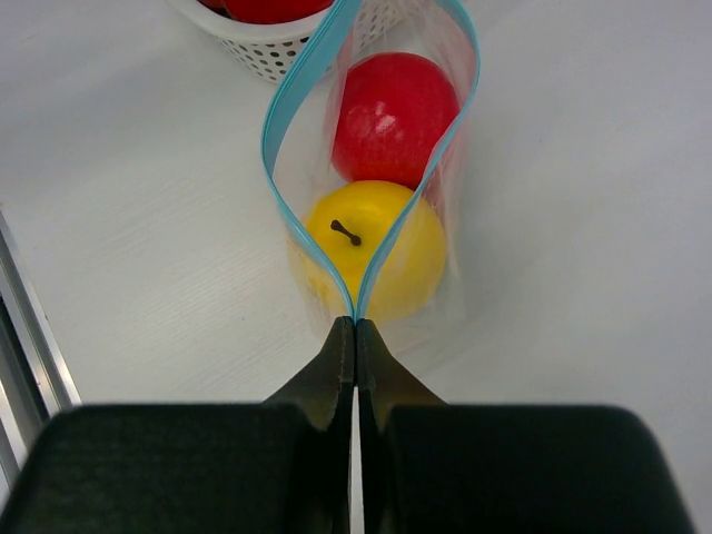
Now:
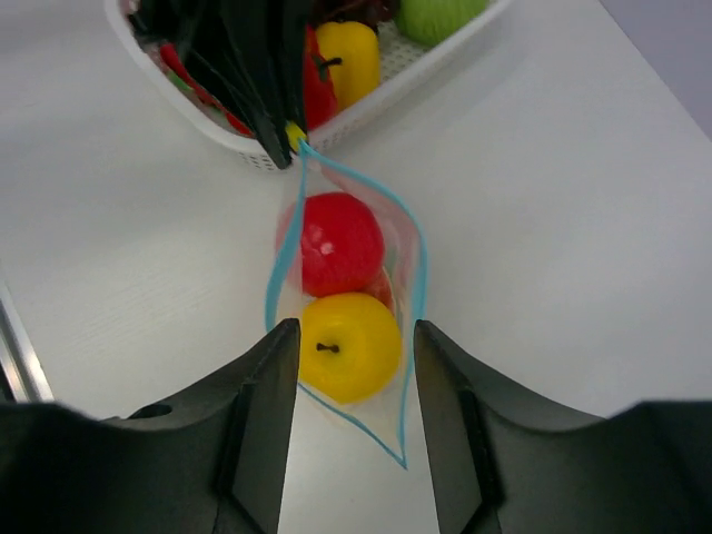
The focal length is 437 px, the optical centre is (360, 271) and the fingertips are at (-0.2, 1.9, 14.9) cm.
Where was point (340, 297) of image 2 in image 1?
[381, 184]
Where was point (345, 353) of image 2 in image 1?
[366, 249]
